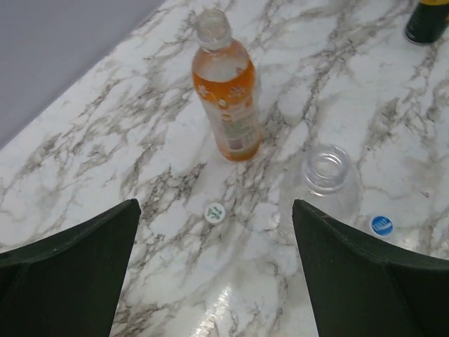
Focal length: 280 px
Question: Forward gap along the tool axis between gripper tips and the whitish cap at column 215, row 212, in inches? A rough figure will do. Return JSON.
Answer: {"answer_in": 5}

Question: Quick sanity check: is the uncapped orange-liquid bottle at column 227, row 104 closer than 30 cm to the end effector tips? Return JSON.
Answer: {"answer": true}

